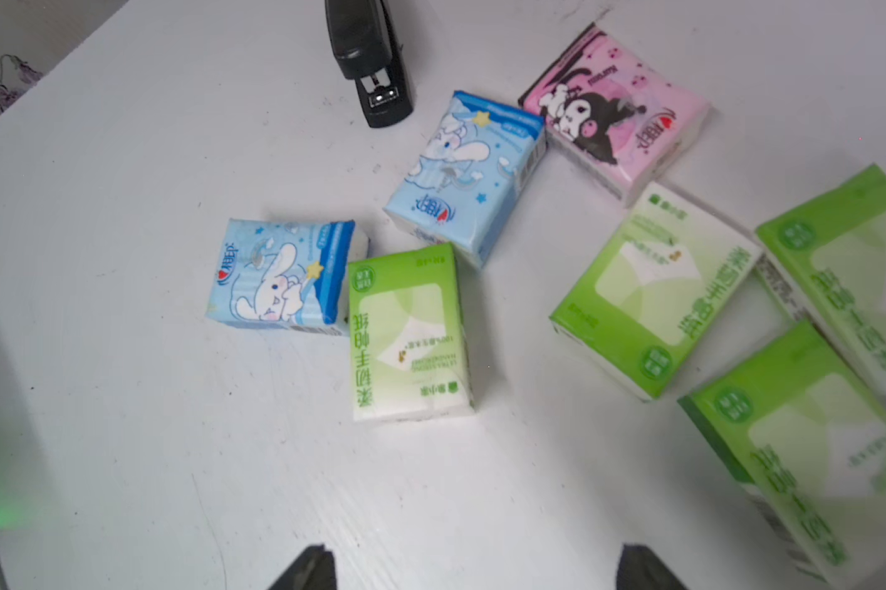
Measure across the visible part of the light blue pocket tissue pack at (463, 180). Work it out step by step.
Real size ≈ 7.5 cm
Opposite edges: (430, 243), (505, 104)
Size in the image = sqrt((505 - 430)^2 + (243 - 104)^2) = 158 px
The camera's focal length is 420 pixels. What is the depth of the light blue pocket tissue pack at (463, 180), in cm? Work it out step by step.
Depth = focal length * real size / size in the image = 420 * 7.5 / 158 = 19.9 cm
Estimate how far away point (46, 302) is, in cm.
27.2
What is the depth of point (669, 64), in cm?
22.6
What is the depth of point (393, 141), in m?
0.248
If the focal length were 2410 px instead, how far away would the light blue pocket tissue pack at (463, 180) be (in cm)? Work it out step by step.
Depth = focal length * real size / size in the image = 2410 * 7.5 / 158 = 114.4 cm
